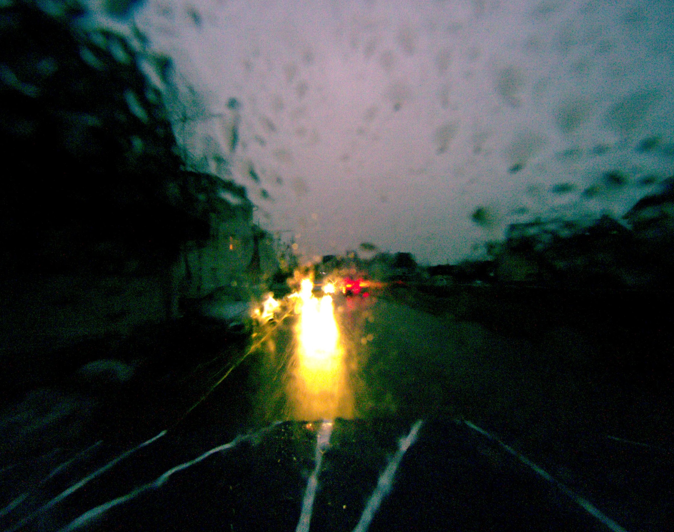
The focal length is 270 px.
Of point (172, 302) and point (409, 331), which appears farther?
point (172, 302)

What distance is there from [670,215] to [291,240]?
3182 cm

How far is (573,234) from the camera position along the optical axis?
44058mm

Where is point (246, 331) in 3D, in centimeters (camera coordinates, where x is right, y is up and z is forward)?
(-231, -166, 680)

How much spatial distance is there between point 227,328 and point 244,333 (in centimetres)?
45

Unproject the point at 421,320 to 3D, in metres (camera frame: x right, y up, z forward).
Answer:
(3.24, -2.12, 10.53)

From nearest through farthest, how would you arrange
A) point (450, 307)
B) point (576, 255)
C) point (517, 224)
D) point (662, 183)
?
point (450, 307) < point (662, 183) < point (576, 255) < point (517, 224)

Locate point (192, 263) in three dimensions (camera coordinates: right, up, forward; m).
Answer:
(-8.57, 0.11, 15.93)

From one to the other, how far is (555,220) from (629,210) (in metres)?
26.2

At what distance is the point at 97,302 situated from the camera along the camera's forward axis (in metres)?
6.63

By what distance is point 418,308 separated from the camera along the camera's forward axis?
13.8 metres

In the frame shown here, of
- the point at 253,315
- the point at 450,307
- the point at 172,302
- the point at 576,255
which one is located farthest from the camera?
the point at 576,255

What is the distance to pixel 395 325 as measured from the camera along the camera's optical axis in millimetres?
9594

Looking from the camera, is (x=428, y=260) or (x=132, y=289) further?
(x=428, y=260)

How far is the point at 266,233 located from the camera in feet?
102

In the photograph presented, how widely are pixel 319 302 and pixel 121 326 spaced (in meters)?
14.2

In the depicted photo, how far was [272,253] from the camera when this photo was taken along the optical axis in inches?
1355

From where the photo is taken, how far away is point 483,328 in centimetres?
841

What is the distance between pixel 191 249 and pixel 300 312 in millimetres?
7723

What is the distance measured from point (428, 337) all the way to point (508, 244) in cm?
4492

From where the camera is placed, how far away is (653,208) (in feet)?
76.8

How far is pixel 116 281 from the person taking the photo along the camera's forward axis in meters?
7.29

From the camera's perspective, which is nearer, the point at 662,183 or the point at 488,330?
the point at 488,330
